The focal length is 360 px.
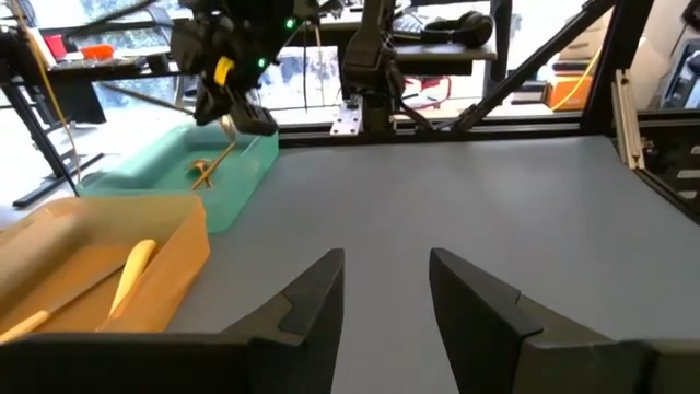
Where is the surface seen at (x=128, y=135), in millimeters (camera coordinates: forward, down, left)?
(2980, -556, 1908)

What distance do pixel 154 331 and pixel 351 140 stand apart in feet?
1.359

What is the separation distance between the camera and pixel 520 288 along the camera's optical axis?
327mm

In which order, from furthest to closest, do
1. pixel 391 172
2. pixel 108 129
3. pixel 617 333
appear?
1. pixel 108 129
2. pixel 391 172
3. pixel 617 333

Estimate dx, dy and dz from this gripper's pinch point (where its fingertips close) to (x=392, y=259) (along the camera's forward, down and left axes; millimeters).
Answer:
(262, 43, -30)

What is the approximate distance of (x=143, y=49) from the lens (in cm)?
194.5

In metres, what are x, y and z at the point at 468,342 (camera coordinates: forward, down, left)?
(0.078, 0.031, -0.025)

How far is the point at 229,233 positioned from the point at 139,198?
103 mm

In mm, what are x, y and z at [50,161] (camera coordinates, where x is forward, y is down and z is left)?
(2342, -262, 2023)

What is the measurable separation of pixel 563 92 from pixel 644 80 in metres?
0.608

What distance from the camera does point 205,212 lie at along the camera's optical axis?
391mm

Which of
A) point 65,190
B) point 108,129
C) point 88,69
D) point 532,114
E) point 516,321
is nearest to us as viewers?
point 516,321

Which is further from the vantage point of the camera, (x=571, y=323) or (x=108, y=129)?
(x=108, y=129)

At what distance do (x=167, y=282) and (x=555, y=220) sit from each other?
1.355 feet

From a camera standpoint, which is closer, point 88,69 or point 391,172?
point 391,172

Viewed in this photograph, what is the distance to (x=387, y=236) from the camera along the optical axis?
1.322 ft

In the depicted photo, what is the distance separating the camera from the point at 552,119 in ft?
1.997

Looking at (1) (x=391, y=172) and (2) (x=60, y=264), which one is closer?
(2) (x=60, y=264)

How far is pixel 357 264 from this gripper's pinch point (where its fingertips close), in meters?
0.265

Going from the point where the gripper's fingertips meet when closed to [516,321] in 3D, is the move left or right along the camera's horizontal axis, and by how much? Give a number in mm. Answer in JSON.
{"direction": "right", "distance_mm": 19}

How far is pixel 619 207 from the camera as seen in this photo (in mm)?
419

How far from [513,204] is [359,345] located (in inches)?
10.63

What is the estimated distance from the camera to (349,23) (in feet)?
3.116

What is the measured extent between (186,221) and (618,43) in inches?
24.21

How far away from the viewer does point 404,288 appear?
338 mm

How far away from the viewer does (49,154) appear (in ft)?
7.577

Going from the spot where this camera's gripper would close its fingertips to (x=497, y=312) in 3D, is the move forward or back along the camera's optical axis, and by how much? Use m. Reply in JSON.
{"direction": "back", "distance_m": 0.043}
